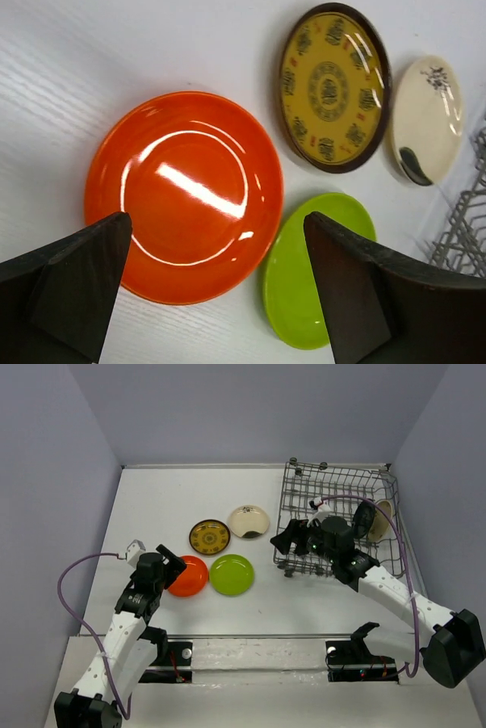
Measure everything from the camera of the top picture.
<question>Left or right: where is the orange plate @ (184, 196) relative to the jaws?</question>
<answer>left</answer>
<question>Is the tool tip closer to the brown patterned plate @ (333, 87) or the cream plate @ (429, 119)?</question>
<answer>the brown patterned plate</answer>
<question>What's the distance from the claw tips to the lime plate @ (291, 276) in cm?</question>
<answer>roughly 16.4 centimetres</answer>
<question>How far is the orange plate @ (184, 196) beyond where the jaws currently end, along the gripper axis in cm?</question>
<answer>roughly 5.5 centimetres</answer>
